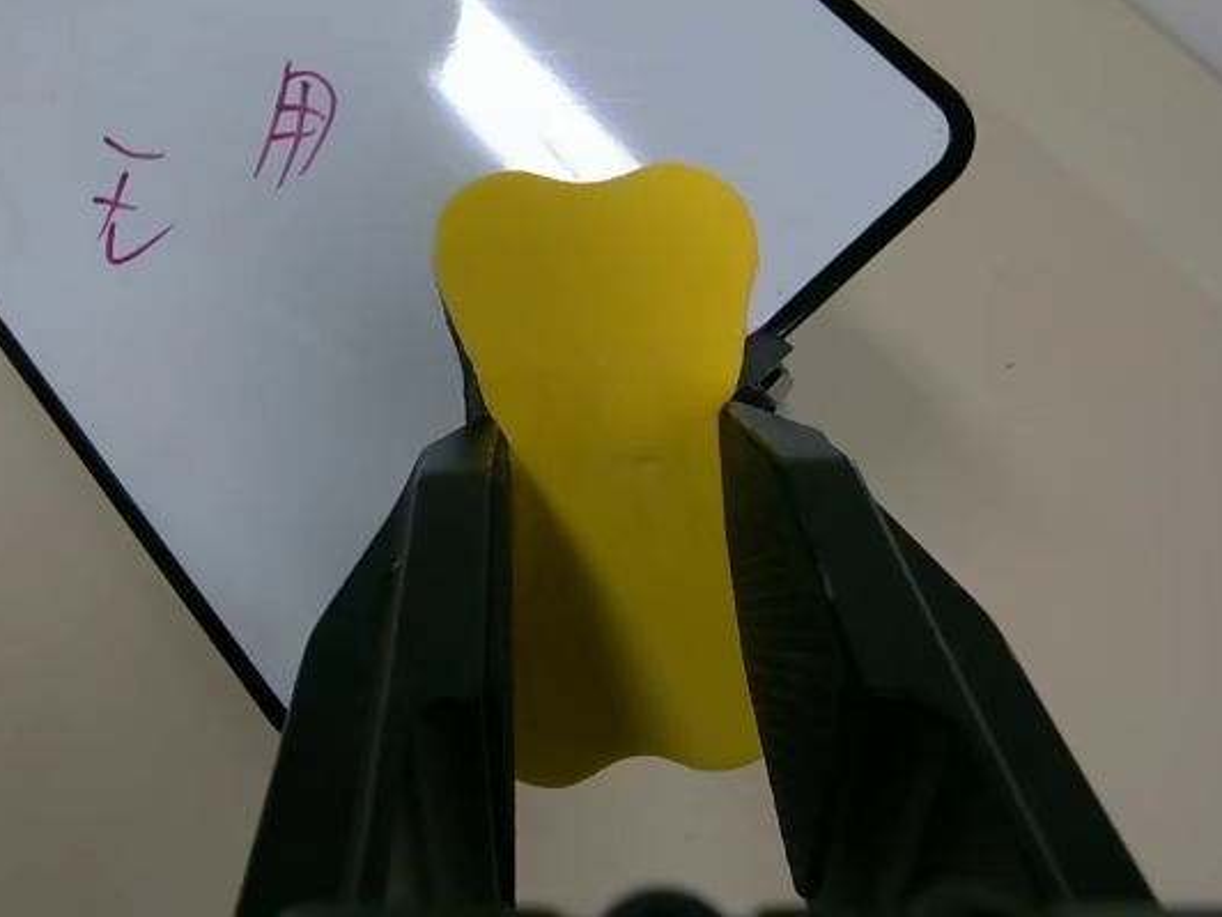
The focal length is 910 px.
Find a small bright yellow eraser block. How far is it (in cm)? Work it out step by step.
Location: (596, 297)
Edge pixels: (592, 184), (623, 758)
Size in pixels = √((623 − 592)² + (758 − 184)²) = 575 px
True size ≈ 6.4 cm
Distance from the camera = focal length × true size / size in pixels = 910 × 6.4 / 575 = 10.1 cm
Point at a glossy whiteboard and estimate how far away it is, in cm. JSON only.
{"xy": [178, 67], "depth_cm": 22.4}
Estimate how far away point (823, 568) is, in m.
0.068
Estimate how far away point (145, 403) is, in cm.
22.0
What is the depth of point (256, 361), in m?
0.215
